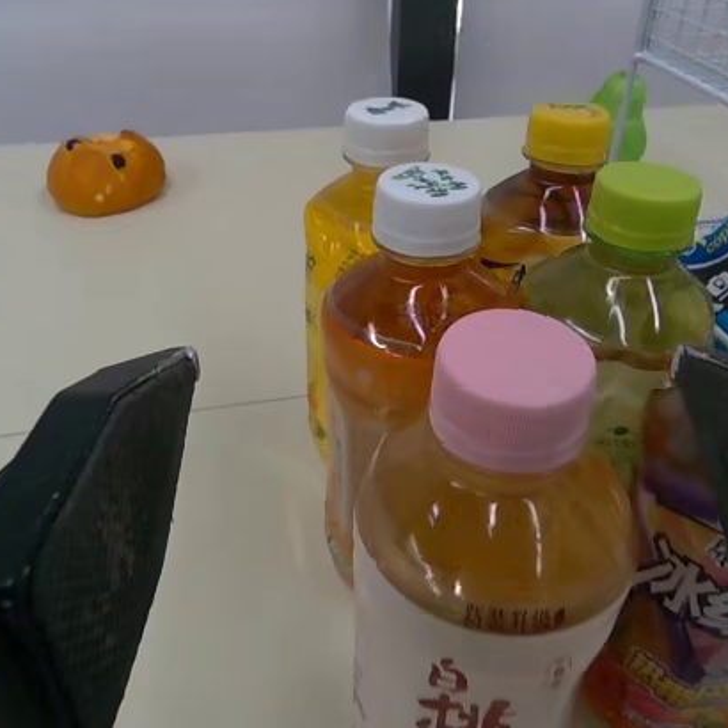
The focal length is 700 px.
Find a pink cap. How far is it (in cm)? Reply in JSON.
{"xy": [515, 371], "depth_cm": 12.6}
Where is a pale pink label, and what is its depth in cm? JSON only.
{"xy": [425, 673], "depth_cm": 14.7}
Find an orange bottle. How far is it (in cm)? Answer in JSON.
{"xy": [386, 311], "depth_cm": 19.4}
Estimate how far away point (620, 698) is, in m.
0.203
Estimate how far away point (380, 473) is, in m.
0.153
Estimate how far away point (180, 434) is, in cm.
9.5
